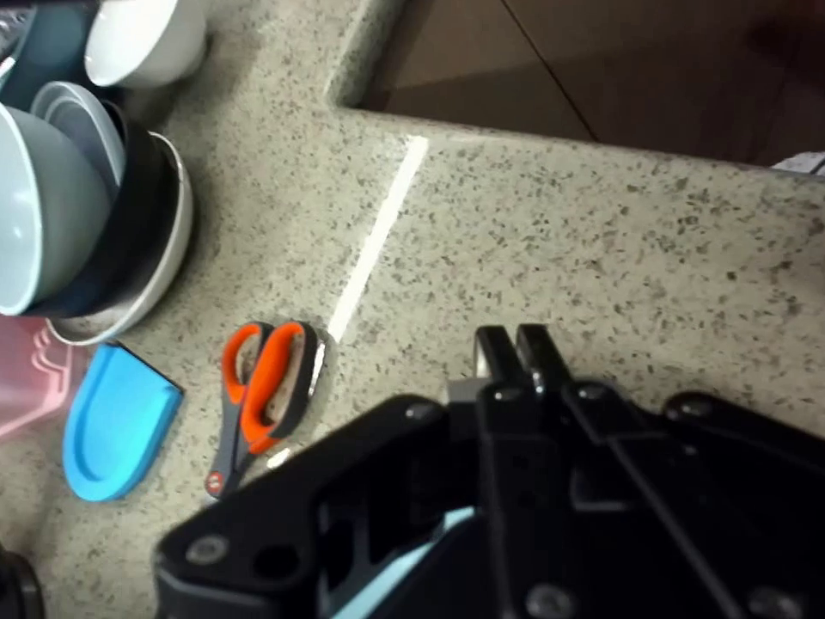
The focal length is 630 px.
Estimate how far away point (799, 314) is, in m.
0.242
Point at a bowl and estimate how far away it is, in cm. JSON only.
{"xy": [47, 217], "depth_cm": 39.7}
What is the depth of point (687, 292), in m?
0.267
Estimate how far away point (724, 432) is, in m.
0.116
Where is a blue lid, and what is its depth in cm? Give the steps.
Location: (127, 398)
Endpoints: (82, 498), (144, 364)
Size in pixels = √((144 − 82)² + (498 − 364)²) = 148 px
Physical size ≈ 10.2 cm
Depth = focal length × physical size / size in pixels = 630 × 10.2 / 148 = 43.4 cm
